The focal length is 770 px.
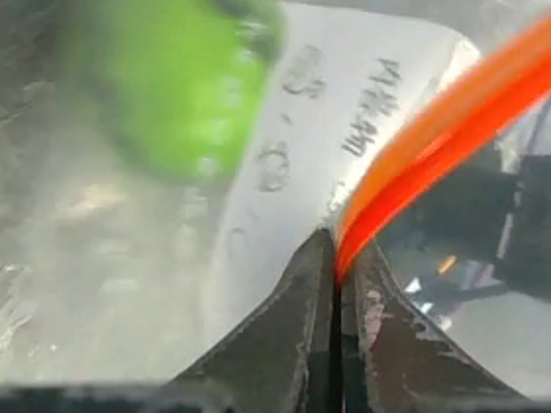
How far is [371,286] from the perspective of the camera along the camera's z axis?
11.0 cm

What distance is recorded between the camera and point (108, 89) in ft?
1.089

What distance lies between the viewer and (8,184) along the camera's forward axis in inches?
12.11

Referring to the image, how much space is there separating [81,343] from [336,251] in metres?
0.242

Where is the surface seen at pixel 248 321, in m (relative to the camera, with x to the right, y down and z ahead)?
(-0.003, 0.014, 0.099)

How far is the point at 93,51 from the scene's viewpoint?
323mm

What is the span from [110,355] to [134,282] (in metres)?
0.034

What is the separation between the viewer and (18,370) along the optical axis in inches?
12.88

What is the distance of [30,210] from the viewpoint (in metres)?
0.317

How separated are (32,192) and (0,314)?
0.049 metres

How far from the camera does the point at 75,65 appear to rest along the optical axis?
0.319 meters

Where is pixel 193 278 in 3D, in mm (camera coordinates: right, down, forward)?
(-40, 35, 390)

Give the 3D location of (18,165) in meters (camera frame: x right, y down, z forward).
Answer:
(-0.100, -0.017, 0.309)

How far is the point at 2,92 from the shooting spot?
29.8 cm

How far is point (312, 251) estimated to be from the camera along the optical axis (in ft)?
0.423
